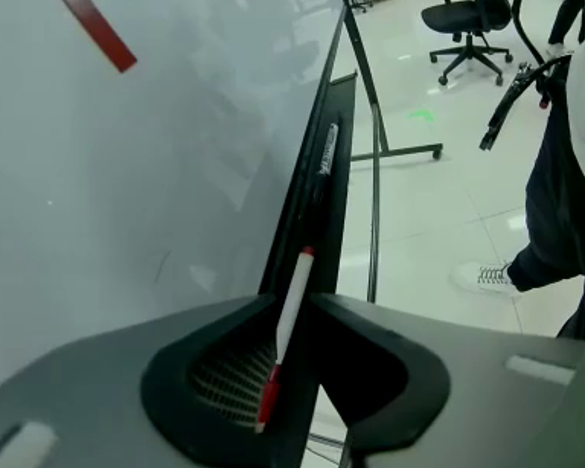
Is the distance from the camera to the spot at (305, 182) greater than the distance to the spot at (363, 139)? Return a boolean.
false
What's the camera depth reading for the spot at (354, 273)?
42.8 in
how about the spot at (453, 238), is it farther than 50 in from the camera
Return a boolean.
false
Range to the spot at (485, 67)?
47.9 in
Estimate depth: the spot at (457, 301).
32.9 in
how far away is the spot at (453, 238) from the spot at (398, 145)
26.9 in
